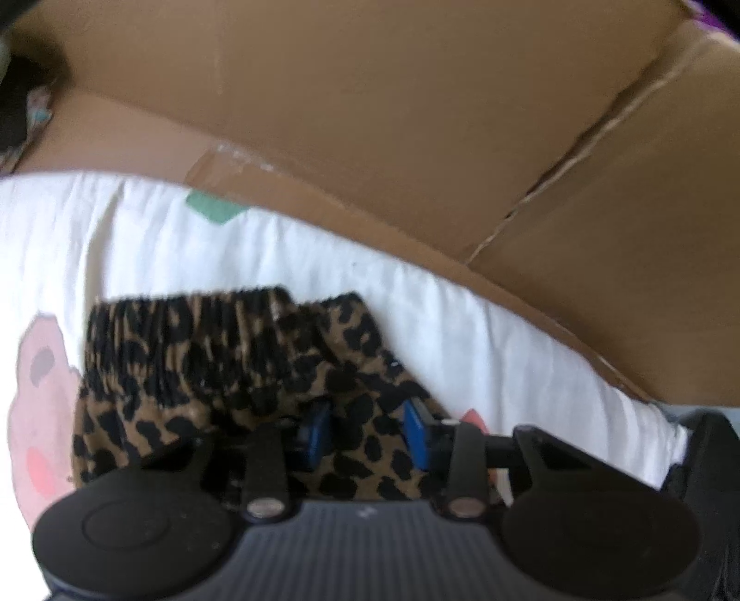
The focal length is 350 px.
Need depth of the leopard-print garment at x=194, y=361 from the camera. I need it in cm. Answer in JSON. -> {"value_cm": 12.1}
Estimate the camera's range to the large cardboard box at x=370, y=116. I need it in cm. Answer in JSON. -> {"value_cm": 14.2}
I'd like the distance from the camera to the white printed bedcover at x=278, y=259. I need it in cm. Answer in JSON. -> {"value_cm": 18.3}
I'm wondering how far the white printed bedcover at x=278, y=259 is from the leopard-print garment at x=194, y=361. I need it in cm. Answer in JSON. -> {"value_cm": 8.3}
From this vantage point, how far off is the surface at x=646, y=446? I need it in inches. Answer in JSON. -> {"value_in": 7.4}
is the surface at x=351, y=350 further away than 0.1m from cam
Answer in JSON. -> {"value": true}
